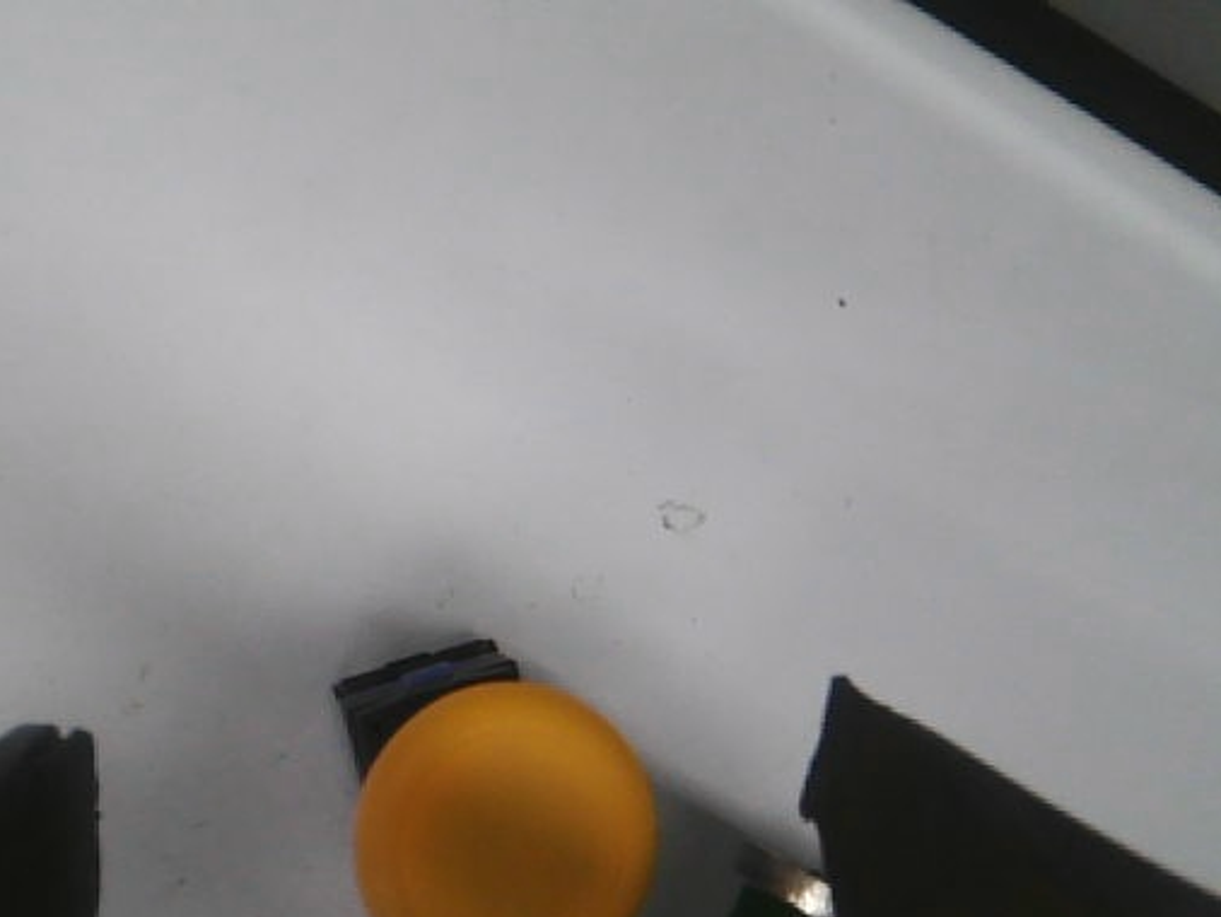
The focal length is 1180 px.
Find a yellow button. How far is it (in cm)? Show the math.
Position in the image: (505, 809)
Endpoints: (355, 839), (655, 839)
Size in the image = 655 - 355 = 300 px
Actual size ≈ 3.8 cm
Distance = focal length * actual size / size in the image = 1180 * 3.8 / 300 = 14.9 cm
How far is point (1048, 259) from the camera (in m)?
0.251
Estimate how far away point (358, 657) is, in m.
0.221
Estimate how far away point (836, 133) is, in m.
0.244
